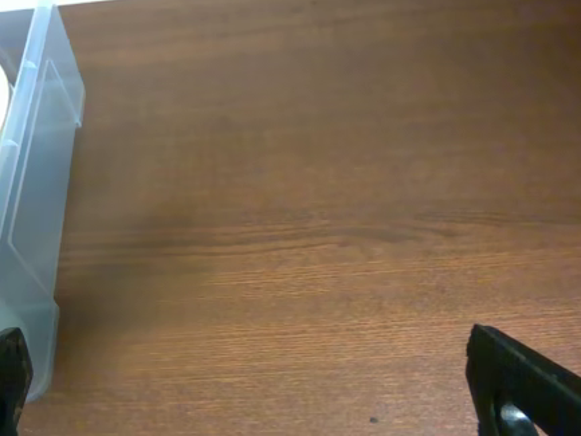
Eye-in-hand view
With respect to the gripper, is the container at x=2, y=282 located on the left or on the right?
I'd say left.

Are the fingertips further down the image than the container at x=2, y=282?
Yes.

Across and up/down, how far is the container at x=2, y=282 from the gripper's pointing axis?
It's 14.6 cm to the left and 9.0 cm down in the gripper's frame.

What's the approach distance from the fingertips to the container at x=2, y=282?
Something like 14.7 cm.

